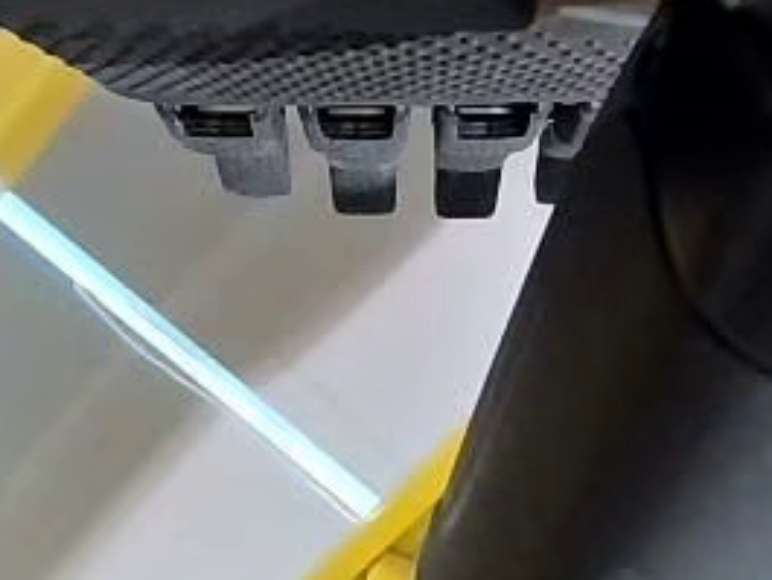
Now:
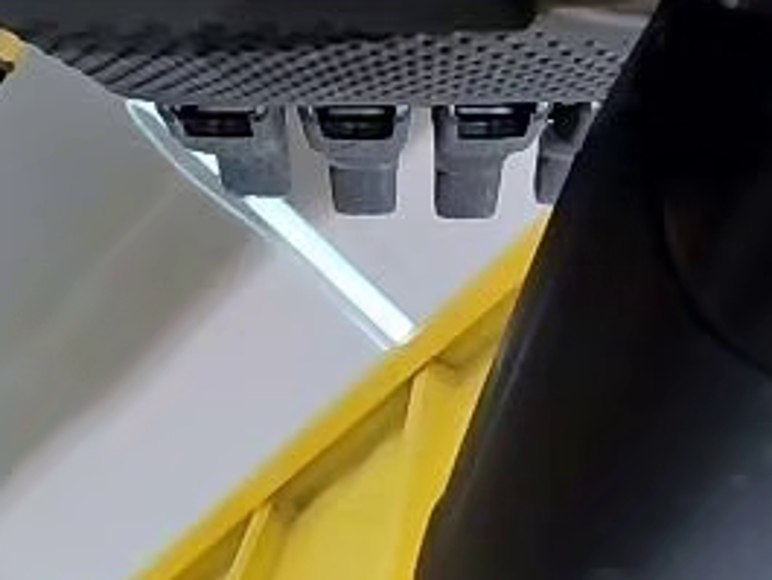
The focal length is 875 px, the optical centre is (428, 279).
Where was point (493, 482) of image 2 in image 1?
on the gripper
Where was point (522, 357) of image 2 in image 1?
on the gripper
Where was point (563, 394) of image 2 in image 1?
on the gripper
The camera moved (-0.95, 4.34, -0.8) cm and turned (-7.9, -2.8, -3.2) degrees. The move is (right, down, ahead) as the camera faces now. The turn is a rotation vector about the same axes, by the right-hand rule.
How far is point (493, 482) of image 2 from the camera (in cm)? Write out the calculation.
Same point in image 1: it moves with the camera, so can't triangulate
Depth by eye ~ 7.2 cm
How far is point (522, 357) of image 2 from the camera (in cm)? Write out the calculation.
Same point in image 1: it moves with the camera, so can't triangulate
Depth by eye ~ 7.1 cm
